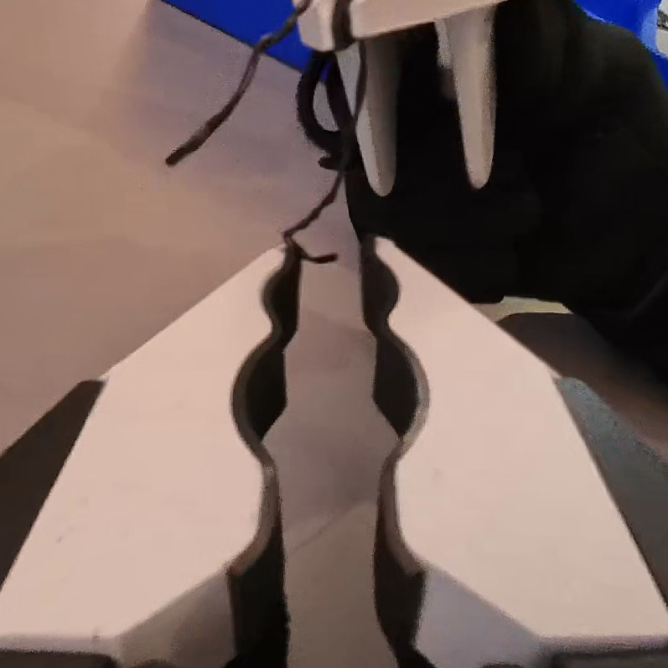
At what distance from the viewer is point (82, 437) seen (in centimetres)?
8.5

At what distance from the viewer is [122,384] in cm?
9.4

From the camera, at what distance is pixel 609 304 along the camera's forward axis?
0.275 metres

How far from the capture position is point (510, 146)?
0.643ft

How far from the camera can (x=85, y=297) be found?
0.257 meters

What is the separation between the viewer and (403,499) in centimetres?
7.7

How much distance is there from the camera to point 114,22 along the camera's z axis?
34.9 cm
